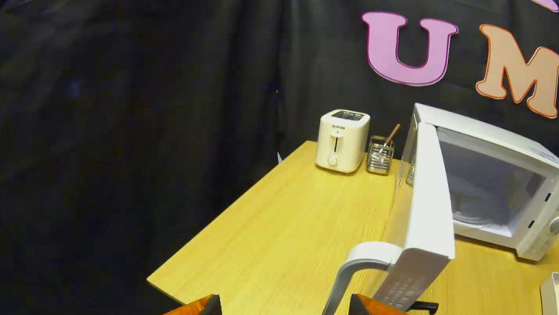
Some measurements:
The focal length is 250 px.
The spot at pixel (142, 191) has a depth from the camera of 55.6 centimetres.
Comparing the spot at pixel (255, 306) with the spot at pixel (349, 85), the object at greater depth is the spot at pixel (349, 85).
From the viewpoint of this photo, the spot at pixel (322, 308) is 28.5 centimetres away.
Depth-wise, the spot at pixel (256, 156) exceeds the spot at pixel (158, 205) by 33.3 centimetres.
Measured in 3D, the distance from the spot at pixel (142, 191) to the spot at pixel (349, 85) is 76.9 centimetres.
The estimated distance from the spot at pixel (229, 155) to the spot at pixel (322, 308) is 63.0 centimetres.
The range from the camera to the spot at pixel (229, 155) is 82.0 centimetres.
